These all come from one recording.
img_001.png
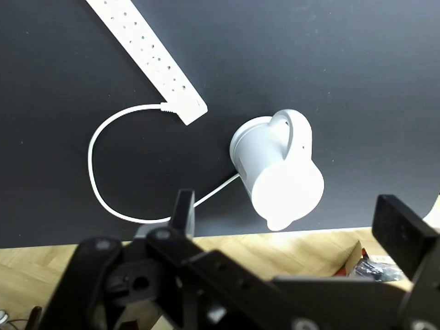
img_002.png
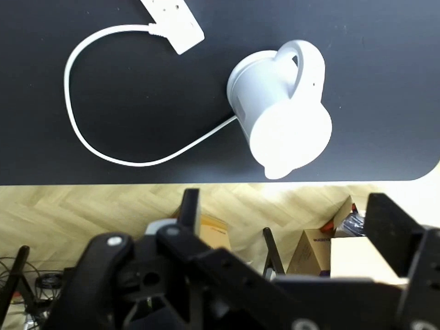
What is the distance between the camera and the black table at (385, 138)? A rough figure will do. 75 centimetres
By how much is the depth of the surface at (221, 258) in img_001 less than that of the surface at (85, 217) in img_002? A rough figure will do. 169 centimetres
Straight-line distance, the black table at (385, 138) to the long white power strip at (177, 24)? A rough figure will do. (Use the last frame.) 52 centimetres
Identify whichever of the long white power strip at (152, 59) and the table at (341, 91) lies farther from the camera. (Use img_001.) The table
